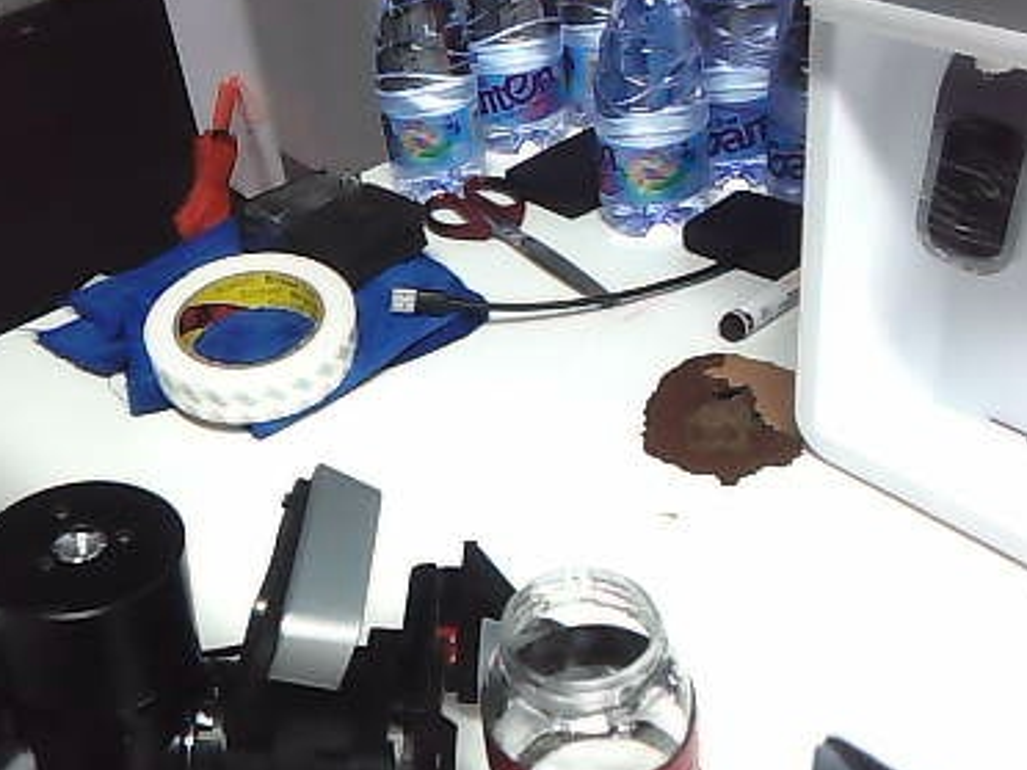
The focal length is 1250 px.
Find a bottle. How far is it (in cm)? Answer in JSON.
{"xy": [652, 175], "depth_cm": 75.7}
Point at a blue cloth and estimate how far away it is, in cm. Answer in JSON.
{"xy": [100, 340], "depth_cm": 75.9}
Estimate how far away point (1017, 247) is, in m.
0.466
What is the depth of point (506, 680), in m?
0.369
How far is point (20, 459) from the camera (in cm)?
69.7
